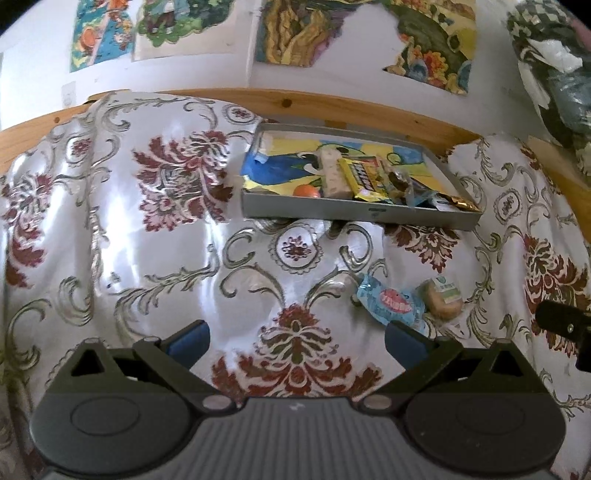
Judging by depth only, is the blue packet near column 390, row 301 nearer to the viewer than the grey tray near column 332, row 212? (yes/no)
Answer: Yes
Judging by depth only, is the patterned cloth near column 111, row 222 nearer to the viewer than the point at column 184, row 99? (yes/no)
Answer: Yes
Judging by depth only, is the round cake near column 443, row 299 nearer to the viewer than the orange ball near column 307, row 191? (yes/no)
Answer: Yes
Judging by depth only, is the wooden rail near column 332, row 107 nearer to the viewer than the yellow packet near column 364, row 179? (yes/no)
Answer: No
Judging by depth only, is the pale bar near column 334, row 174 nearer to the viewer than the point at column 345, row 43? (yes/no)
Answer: Yes
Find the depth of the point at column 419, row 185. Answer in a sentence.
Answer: From the lens, the point at column 419, row 185 is about 40.7 centimeters away.
